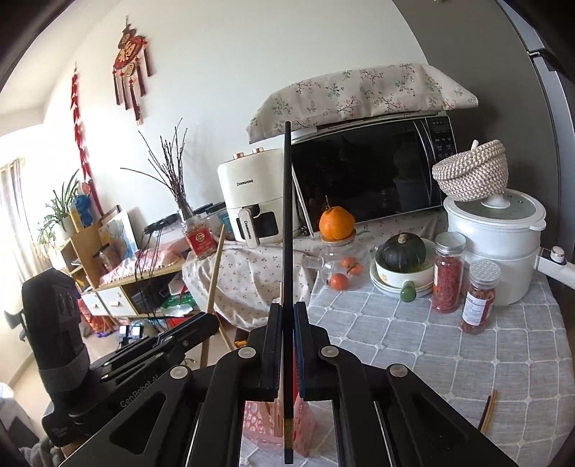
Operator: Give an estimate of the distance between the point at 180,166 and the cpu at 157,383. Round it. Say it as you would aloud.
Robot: Not in view.
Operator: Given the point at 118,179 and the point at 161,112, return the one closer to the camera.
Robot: The point at 161,112.
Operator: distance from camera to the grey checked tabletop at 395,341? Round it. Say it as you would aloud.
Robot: Thirty-three centimetres.
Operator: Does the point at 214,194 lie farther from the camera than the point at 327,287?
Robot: Yes.
